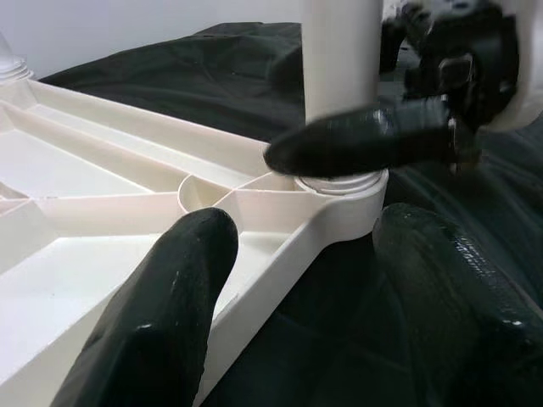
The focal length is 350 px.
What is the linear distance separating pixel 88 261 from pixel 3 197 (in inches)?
4.33

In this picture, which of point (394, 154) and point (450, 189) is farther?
point (450, 189)

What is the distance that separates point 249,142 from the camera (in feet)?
0.749

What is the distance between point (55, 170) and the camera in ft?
0.871

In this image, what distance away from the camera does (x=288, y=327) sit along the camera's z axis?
0.506 feet

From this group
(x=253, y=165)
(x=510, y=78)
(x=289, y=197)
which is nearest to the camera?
(x=510, y=78)

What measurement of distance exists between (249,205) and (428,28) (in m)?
0.115

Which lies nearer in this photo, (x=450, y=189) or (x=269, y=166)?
(x=269, y=166)

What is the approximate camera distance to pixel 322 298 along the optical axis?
16.4cm

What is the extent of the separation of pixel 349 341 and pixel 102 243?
14.9 cm

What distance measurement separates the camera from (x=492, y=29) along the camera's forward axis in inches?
5.00

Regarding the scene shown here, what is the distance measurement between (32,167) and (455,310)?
31.3 centimetres

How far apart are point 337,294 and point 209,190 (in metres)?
0.096

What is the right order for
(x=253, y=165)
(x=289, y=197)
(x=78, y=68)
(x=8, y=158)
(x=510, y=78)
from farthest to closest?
(x=78, y=68)
(x=8, y=158)
(x=253, y=165)
(x=289, y=197)
(x=510, y=78)

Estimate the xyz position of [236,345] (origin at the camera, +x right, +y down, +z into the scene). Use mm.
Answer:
(-16, 60, 143)

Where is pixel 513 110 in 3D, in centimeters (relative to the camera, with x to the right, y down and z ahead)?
(9.4, -3.6, 13.5)

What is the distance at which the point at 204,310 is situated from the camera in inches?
2.96

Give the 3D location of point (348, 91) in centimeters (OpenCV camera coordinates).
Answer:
(3.4, -5.1, 15.9)

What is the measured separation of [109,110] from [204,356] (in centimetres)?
28.2

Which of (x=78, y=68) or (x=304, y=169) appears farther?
(x=78, y=68)

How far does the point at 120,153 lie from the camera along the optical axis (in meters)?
0.246

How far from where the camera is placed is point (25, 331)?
16.2 cm

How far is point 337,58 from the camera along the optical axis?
0.151 metres
